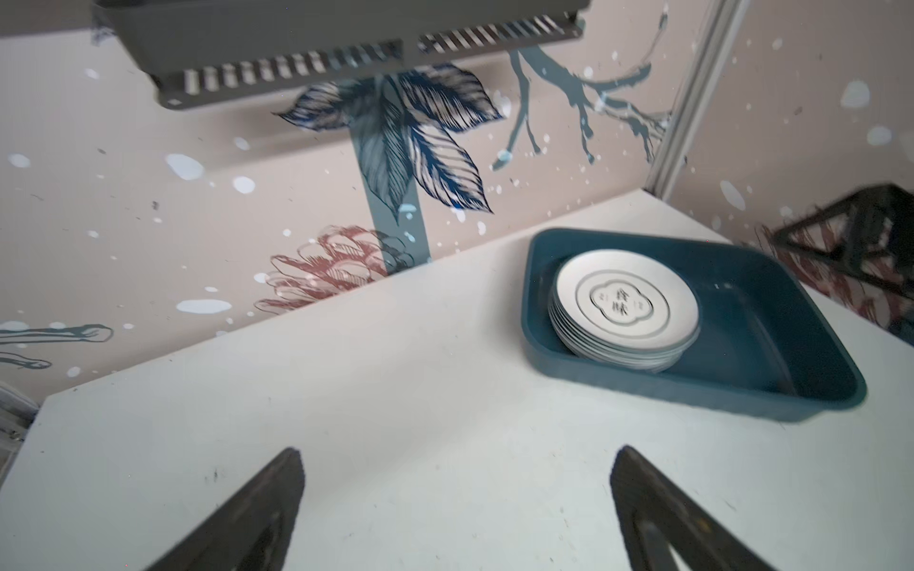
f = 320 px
In gripper-forward terms, how far away is the top plate seen at (x=626, y=298) from the tips? (in centimetres) Number only.
=> 32.4
In this wrist-cam shot, is the top plate seen at (x=626, y=298) right of the fingers?
=> Yes.
